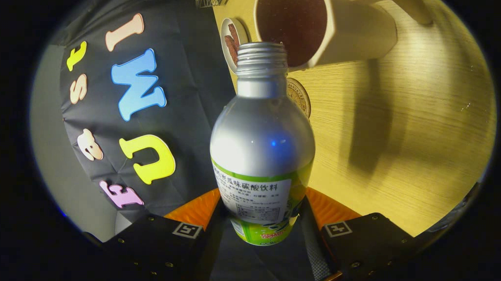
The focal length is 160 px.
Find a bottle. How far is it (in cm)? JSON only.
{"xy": [262, 146], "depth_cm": 7.3}
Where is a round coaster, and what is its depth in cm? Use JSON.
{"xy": [296, 92], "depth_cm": 25.9}
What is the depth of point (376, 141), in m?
0.158
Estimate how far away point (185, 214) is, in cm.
8.5
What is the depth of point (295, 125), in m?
0.081
